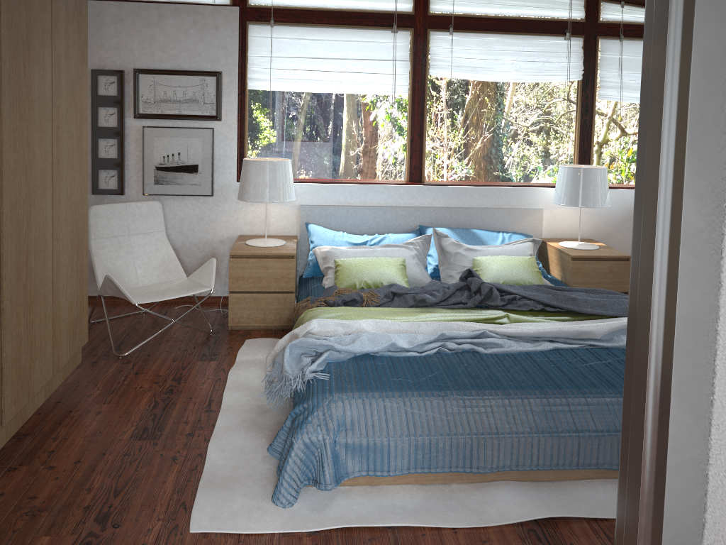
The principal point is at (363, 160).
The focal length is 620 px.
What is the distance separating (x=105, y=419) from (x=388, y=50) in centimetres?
310

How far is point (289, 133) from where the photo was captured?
4739 millimetres

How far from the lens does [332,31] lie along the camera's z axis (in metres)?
4.69

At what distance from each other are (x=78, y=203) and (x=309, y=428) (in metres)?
1.56

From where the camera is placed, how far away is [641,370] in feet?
2.30

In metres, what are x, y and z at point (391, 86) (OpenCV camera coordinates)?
(0.22, -0.56, 4.73)

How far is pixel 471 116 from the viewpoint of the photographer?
4859mm

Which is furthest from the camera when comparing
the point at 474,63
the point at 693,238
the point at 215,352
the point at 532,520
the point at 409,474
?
the point at 474,63

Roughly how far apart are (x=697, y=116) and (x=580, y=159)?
4534 millimetres

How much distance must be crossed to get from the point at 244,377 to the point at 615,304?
6.66 feet

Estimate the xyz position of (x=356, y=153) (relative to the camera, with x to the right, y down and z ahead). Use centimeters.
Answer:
(-5, -5, 480)

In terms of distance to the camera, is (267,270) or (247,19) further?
(247,19)

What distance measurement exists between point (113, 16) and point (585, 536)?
4.15 meters

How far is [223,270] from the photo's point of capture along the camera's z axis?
4.62 metres

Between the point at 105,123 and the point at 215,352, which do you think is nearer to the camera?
the point at 215,352

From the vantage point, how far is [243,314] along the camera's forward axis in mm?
4021

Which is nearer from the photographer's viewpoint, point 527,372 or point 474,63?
point 527,372

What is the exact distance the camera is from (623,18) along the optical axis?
489 cm

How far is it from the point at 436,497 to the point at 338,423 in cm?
45

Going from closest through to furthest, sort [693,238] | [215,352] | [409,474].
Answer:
[693,238] → [409,474] → [215,352]

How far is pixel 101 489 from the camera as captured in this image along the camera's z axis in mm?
2293

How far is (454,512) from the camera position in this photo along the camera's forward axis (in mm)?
2203

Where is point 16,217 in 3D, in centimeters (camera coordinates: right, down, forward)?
(-131, 22, 234)
